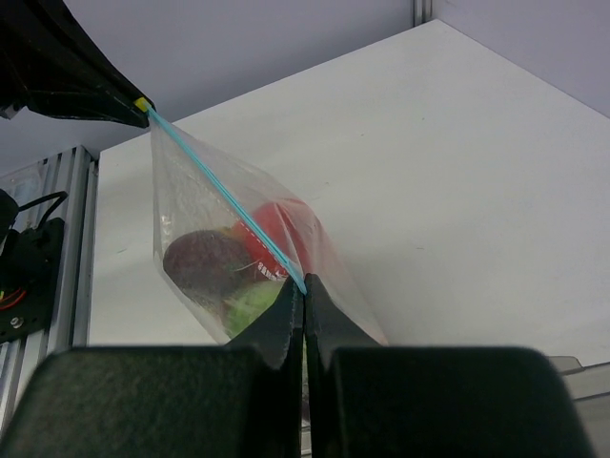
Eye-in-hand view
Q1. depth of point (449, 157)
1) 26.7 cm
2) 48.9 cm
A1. 2

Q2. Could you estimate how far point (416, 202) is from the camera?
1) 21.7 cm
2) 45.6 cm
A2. 2

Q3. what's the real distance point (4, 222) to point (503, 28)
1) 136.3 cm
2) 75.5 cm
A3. 2

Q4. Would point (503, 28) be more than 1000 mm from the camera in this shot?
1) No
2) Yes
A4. 1

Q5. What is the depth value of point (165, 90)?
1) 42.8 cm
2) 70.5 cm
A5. 2

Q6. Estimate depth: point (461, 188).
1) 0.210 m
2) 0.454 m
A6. 2

